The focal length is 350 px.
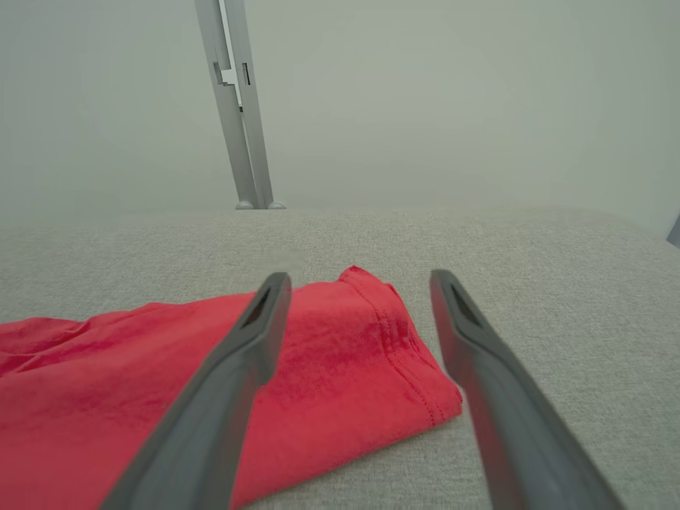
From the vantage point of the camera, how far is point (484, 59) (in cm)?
59.5

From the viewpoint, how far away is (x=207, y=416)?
6.4 centimetres

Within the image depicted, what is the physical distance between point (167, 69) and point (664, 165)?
99.9 cm

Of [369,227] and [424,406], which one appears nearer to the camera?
[424,406]

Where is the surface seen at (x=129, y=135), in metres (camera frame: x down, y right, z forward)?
(-0.234, -0.412, 0.685)

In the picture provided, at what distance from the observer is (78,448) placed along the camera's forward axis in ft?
0.555

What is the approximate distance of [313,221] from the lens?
391 mm

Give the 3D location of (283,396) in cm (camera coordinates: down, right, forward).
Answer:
(7.7, -3.0, 19.0)

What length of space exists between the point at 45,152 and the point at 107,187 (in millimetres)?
131

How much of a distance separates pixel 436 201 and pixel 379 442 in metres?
0.634

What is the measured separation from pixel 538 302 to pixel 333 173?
0.517 m

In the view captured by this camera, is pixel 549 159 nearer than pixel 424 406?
No

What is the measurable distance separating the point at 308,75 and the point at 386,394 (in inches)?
22.96

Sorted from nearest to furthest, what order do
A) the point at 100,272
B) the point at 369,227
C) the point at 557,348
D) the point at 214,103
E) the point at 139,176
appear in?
the point at 557,348 → the point at 100,272 → the point at 369,227 → the point at 214,103 → the point at 139,176

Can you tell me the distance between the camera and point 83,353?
21.6 centimetres

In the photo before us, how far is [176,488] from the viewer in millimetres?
53

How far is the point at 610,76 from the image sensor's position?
0.606 meters

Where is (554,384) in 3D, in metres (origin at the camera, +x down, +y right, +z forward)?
(0.077, 0.128, 0.203)

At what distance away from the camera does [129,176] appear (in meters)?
0.731

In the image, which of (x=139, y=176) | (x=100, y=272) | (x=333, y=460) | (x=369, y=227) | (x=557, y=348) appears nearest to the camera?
(x=333, y=460)

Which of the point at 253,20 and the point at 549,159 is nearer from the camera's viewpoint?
the point at 253,20

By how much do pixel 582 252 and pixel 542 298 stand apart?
3.97 inches

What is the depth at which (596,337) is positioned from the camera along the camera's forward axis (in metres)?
0.234
